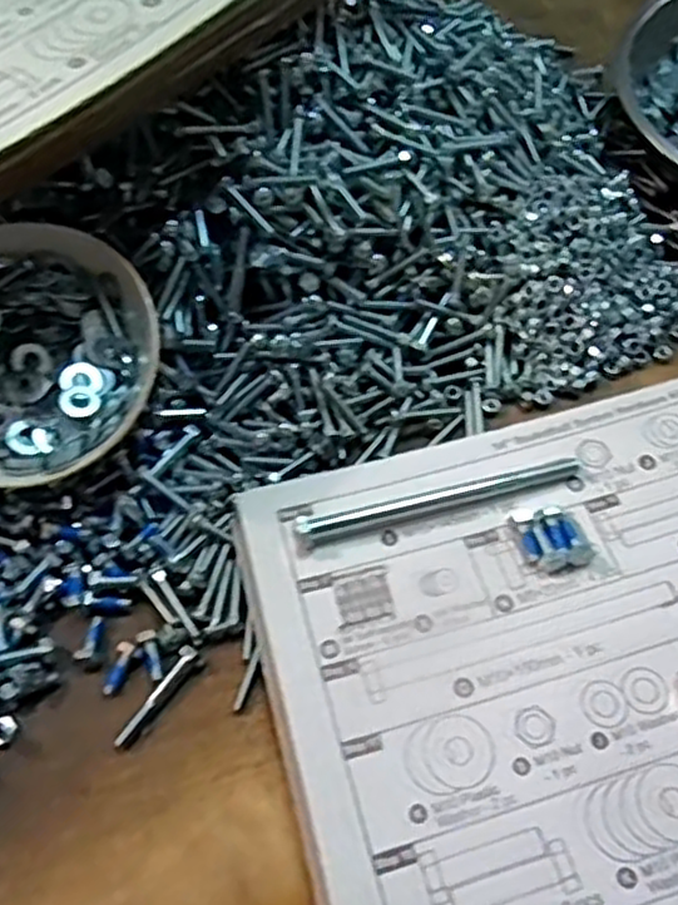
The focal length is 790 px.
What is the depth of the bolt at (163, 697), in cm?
38.2
